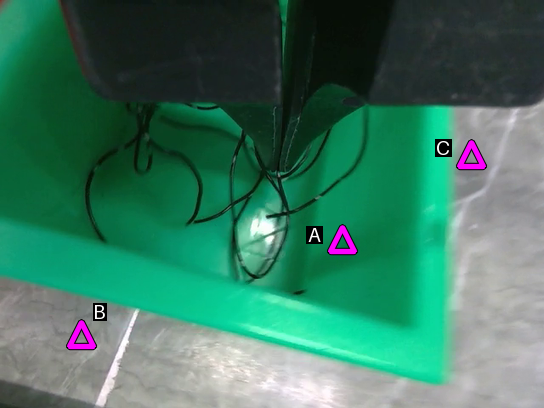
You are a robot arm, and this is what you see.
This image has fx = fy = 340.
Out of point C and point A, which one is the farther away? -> Point C
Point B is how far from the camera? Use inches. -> 5 inches
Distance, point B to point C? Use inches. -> 9 inches
